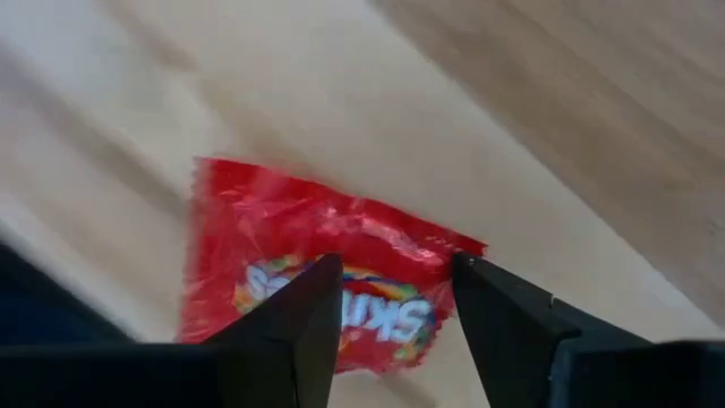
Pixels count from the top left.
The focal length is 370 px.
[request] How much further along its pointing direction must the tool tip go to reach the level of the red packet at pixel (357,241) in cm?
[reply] 0.5cm
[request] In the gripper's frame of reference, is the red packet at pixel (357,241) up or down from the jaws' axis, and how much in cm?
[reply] 0.5cm up
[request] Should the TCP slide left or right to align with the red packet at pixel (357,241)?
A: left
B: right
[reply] A
